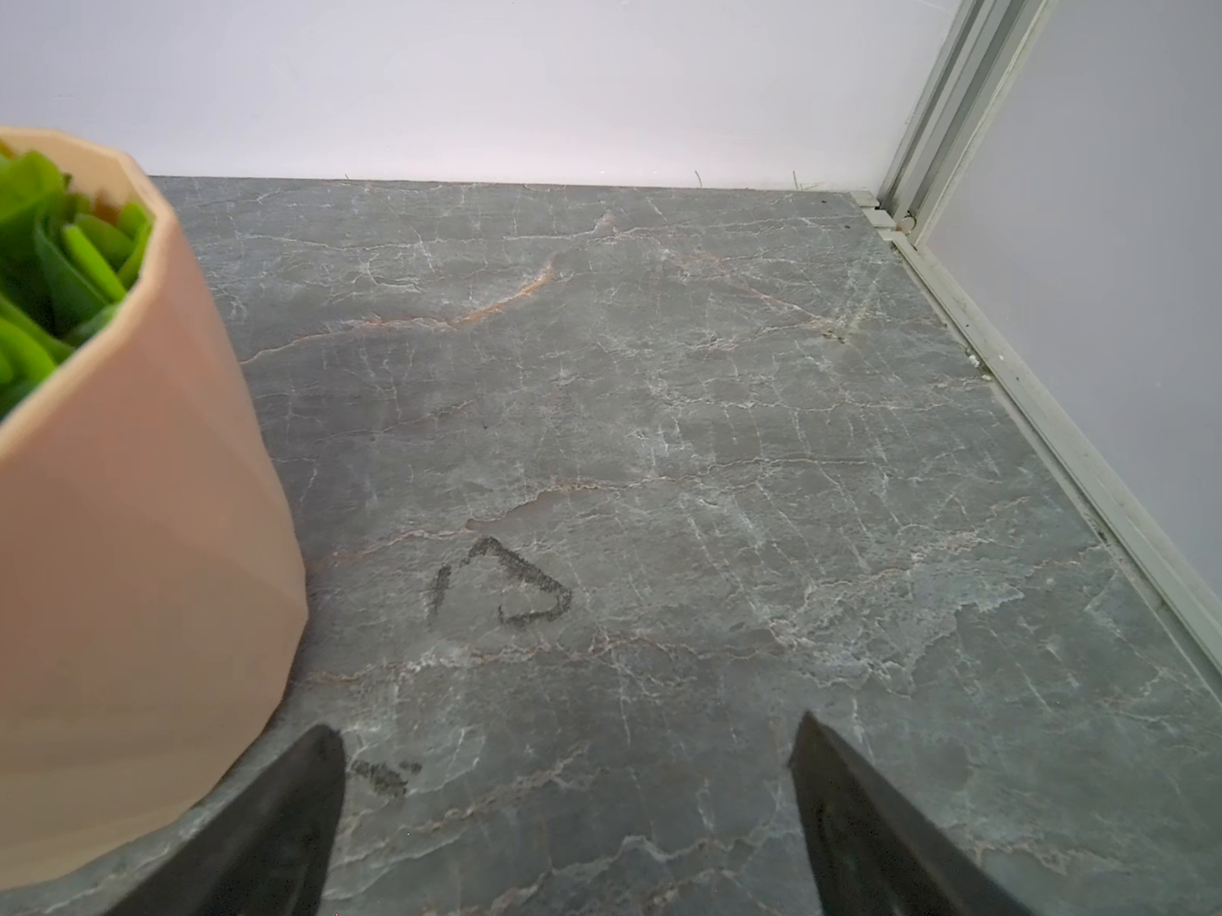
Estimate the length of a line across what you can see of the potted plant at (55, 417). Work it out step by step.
Actual span ≈ 15.1 cm
Edges: (55, 132), (55, 875)
Span in pixels = 875 − 132 = 743 px
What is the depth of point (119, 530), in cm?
8.6
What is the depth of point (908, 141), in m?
0.377
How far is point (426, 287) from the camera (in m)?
0.296
